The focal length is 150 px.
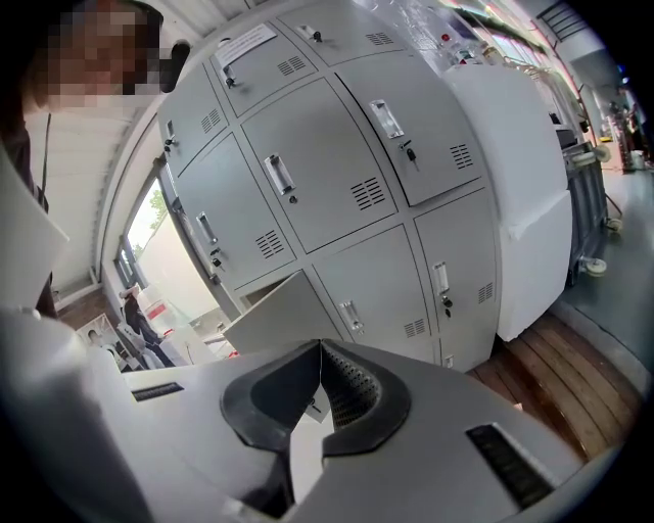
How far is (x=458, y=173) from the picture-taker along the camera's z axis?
297 mm

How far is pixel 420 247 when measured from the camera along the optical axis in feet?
1.235

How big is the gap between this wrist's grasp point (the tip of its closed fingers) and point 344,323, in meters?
0.403

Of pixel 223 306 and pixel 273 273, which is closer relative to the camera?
pixel 273 273

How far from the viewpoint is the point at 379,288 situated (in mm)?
425

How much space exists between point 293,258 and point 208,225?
0.988 ft

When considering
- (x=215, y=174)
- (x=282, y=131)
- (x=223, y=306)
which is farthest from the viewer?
(x=223, y=306)

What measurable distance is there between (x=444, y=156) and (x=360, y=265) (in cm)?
36.8

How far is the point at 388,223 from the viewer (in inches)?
14.49

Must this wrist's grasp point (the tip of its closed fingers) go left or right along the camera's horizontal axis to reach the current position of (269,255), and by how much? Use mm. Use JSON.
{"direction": "left", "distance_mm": 152}

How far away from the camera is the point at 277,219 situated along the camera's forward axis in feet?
1.288

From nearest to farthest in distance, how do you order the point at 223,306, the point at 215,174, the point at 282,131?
the point at 282,131
the point at 215,174
the point at 223,306

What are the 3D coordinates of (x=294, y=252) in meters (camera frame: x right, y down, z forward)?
(-0.082, -0.025, 0.418)

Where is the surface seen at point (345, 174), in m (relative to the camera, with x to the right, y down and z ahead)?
(0.051, -0.213, 0.342)

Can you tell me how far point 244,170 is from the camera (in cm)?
35.7

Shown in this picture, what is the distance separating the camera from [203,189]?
38.1 cm

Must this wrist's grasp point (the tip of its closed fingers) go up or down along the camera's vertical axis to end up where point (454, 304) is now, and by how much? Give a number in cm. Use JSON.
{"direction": "down", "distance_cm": 9.1}

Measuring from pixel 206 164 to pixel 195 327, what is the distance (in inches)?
97.62

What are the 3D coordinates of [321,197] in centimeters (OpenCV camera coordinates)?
(-0.9, -16.0, 36.6)

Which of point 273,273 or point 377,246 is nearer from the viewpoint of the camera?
point 377,246

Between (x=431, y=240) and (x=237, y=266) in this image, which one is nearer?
(x=431, y=240)

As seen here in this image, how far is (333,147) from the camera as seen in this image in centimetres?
32.4

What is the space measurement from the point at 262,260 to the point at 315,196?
0.237m

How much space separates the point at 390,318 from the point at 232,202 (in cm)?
59.3

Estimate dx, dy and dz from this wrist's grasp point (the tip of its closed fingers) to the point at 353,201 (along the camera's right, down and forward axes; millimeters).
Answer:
(76, -201, 255)

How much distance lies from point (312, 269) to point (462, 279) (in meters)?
0.469

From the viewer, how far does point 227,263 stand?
44.9 cm
